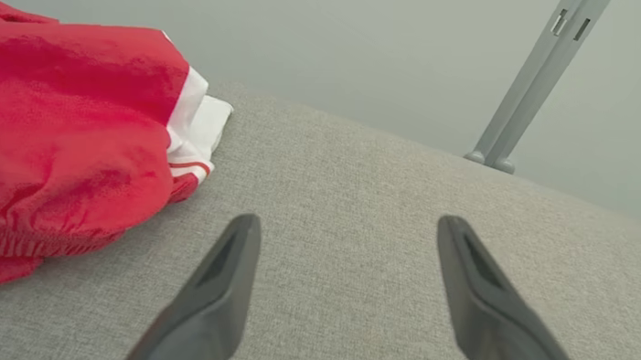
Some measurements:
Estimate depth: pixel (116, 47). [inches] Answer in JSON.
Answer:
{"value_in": 8.6}
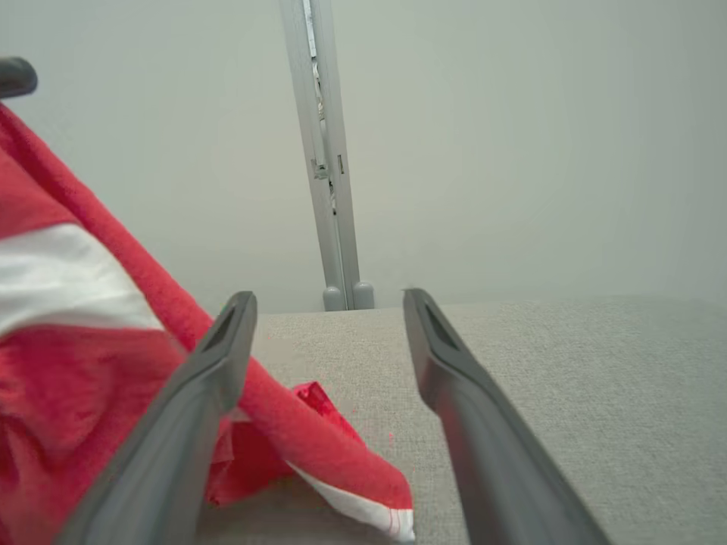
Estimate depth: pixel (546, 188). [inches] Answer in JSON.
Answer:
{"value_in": 23.9}
